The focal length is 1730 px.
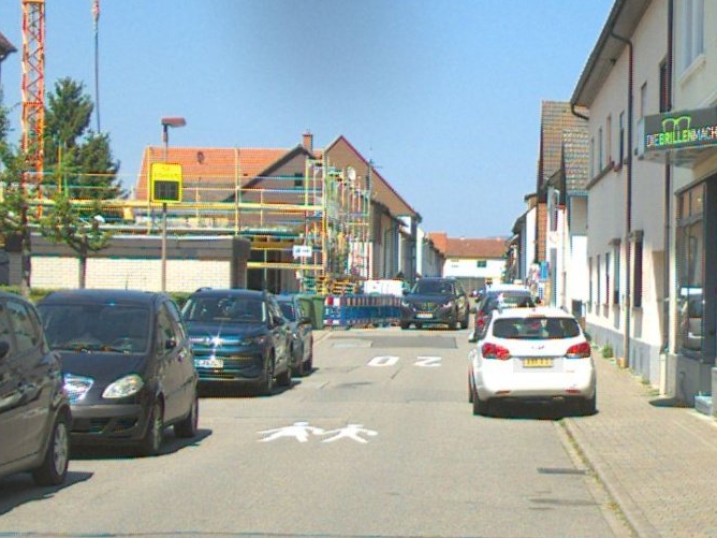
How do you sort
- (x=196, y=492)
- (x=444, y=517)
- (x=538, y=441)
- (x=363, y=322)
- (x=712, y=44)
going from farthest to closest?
(x=363, y=322) → (x=712, y=44) → (x=538, y=441) → (x=196, y=492) → (x=444, y=517)

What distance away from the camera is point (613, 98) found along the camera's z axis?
43.6 metres

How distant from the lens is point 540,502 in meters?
14.4

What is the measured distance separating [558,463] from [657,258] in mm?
15256

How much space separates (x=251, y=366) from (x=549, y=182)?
149 ft

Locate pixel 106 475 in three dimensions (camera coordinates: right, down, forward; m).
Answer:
(-2.23, 1.78, 16.11)

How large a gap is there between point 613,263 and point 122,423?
1051 inches

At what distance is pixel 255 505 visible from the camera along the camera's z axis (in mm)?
13625

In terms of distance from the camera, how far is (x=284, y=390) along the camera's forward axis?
30.6m

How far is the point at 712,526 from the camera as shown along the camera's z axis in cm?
1227

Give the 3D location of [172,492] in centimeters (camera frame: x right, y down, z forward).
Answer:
(-150, 175, 1455)

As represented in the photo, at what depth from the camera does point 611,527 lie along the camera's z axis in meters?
12.6

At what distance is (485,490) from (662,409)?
10353 millimetres

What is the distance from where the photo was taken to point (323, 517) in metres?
13.0

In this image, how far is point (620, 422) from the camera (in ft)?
75.0

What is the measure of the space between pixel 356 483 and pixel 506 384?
904 cm

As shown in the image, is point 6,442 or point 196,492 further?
point 196,492

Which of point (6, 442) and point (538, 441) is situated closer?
point (6, 442)

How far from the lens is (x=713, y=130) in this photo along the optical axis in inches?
873

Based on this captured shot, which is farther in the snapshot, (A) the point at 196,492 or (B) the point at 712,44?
(B) the point at 712,44

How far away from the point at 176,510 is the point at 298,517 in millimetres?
998

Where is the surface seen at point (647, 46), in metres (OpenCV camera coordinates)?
(5.69, -4.21, 34.14)

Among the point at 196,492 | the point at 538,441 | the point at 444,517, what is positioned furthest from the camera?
the point at 538,441
